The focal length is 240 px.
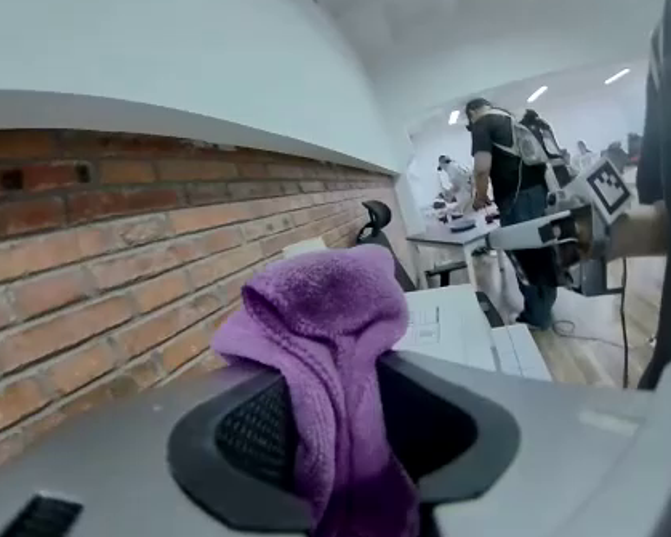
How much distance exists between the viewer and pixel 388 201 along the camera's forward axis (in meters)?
2.41

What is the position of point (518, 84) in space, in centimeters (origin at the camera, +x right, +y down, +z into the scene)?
(227.4, -216.7, 201.4)

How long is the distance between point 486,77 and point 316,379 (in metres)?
3.55

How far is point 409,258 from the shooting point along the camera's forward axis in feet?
8.22

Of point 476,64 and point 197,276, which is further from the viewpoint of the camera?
point 476,64

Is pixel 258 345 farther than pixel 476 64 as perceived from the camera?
No

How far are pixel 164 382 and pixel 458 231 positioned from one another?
206.5 cm

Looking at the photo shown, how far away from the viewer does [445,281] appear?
1.51 meters

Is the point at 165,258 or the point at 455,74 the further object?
the point at 455,74

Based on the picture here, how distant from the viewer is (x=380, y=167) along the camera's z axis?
1.78 meters

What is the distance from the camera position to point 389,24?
6.104 feet

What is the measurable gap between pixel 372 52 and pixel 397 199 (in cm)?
197.0

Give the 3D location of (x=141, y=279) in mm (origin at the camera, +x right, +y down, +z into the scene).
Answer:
(-337, 29, 359)

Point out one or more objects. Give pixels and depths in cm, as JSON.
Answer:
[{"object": "cloth", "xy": [333, 361], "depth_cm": 10.1}]

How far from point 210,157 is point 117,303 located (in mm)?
395

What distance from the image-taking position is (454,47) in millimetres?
2023

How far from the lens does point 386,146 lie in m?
2.22

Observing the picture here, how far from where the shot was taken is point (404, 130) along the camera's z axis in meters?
2.69
